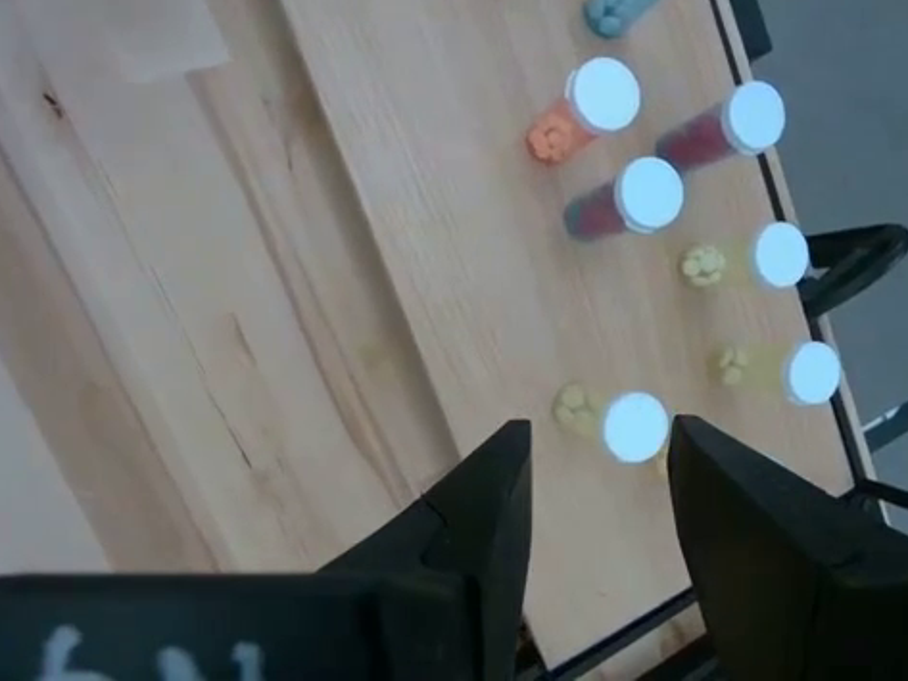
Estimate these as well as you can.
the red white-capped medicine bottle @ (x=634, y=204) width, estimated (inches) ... 0.9
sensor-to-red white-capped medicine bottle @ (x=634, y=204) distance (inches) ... 9.0
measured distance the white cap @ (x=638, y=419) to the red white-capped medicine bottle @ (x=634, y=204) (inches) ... 3.1
